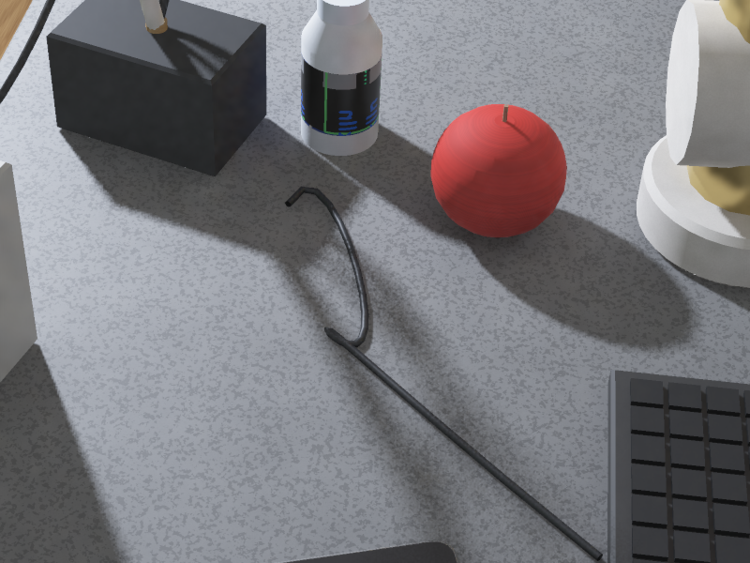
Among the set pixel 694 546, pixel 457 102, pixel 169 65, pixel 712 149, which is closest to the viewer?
pixel 694 546

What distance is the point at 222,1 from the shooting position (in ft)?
3.513

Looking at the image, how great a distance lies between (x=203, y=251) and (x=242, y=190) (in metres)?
0.057

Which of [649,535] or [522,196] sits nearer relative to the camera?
[649,535]

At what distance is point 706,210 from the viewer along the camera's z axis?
34.39 inches

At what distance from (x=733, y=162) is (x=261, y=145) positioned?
11.14 inches

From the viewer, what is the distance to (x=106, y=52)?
905 millimetres

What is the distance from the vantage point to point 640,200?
906mm

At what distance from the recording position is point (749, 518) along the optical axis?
74.2 centimetres

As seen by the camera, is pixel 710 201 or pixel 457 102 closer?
pixel 710 201

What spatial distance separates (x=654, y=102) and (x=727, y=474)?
1.054ft

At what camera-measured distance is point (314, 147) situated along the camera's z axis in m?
0.955

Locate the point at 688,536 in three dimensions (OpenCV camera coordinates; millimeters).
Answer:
(144, 117, 729)

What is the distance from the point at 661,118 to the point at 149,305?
350 millimetres

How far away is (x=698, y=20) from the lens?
821 millimetres

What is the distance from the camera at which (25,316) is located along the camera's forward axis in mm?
808

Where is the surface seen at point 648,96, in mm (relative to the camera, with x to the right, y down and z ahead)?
(174, -118, 1010)
